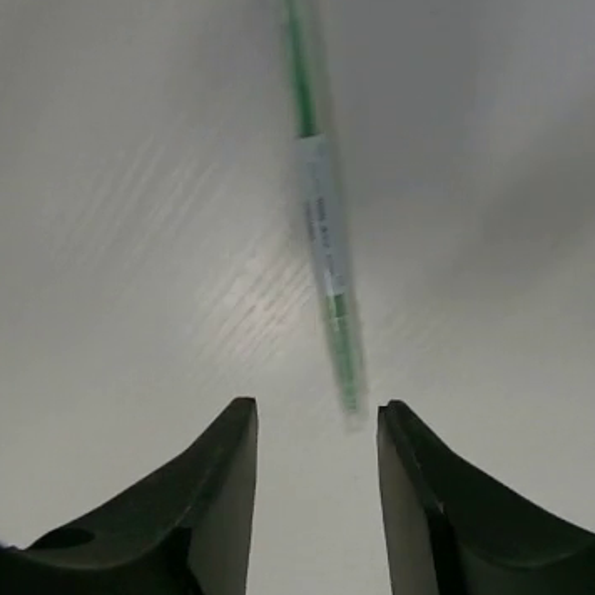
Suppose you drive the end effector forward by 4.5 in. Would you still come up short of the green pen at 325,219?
No.
